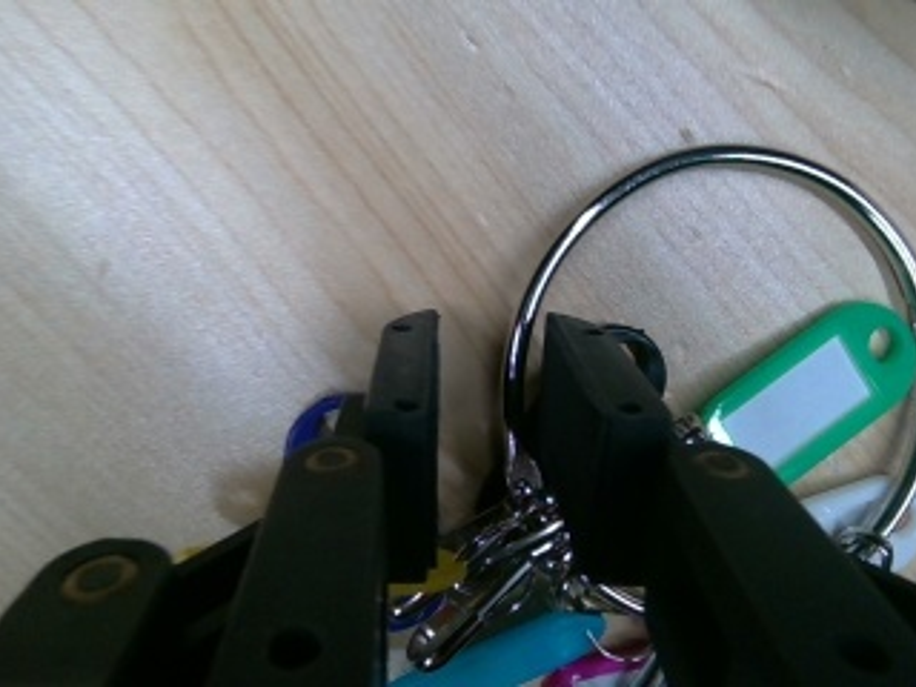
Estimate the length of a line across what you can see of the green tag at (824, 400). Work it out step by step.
True size: about 2.3 cm
Endpoints: (781, 342), (851, 437)
Apparent size = sqrt((851 - 781)^2 + (437 - 342)^2) = 118 px
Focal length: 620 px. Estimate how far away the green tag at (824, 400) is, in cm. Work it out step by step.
Depth = focal length * true size / apparent size = 620 * 2.3 / 118 = 12.1 cm
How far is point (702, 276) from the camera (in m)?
0.12
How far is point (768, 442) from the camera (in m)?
0.12
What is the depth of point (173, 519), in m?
0.12
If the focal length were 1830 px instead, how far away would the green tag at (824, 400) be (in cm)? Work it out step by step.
Depth = focal length * true size / apparent size = 1830 * 2.3 / 118 = 35.7 cm
